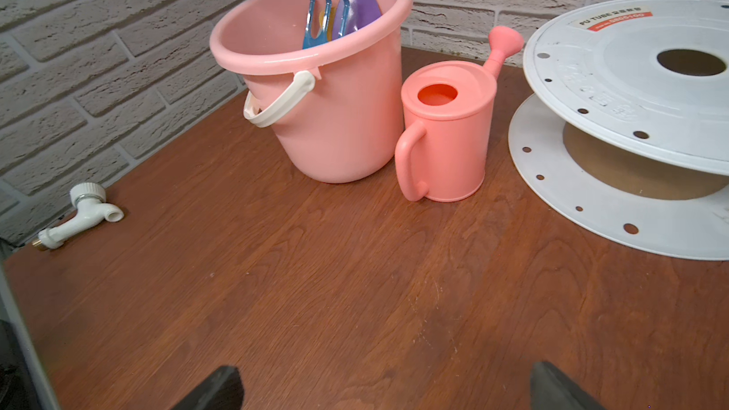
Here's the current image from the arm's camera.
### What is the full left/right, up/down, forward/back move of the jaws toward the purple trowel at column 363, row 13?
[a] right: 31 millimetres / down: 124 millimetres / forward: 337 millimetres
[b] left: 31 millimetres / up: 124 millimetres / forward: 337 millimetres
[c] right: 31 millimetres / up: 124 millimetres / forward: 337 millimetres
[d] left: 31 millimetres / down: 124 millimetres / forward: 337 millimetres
b

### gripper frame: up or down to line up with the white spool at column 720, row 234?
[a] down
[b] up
a

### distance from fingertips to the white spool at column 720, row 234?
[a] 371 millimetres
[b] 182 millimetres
a

